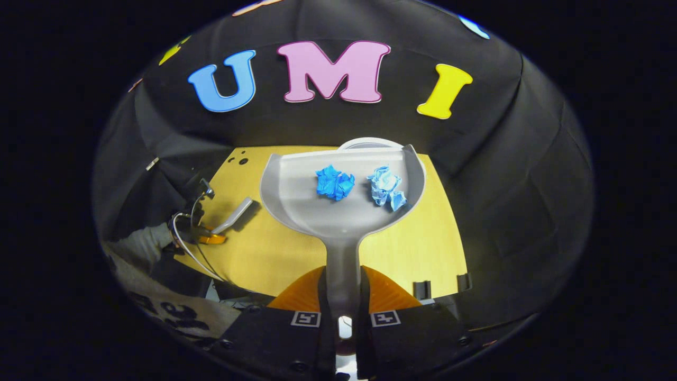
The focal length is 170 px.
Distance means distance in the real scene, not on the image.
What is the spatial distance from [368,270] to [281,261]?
14.91 inches

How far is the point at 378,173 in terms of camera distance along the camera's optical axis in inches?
6.96

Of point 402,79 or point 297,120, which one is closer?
point 402,79

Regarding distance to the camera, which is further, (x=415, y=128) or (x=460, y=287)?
(x=415, y=128)

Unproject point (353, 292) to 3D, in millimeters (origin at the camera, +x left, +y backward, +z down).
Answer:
(-10, -98, 76)

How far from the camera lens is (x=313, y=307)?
74mm

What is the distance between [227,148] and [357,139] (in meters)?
0.767

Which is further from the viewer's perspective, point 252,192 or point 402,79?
point 252,192

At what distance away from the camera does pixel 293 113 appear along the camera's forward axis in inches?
22.30

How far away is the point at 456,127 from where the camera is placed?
50.3 cm

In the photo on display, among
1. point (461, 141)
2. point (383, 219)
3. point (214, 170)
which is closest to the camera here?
point (383, 219)

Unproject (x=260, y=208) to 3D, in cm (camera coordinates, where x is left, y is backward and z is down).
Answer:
(27.1, -53.5, 5.2)

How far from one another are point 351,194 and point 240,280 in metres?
0.450

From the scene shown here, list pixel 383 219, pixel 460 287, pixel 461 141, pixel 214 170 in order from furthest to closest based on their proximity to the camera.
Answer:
pixel 214 170 → pixel 461 141 → pixel 460 287 → pixel 383 219

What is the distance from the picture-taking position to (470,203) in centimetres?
55.0

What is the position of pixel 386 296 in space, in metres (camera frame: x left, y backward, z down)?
(-0.030, -0.085, 0.072)

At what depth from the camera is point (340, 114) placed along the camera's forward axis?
0.562 m

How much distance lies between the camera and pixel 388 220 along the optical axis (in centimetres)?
15.6

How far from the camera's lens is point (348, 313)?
8.4cm

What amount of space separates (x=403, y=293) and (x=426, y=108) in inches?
24.44

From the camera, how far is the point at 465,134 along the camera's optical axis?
0.522 metres

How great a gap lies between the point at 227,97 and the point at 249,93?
0.347 ft

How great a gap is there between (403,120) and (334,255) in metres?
0.610
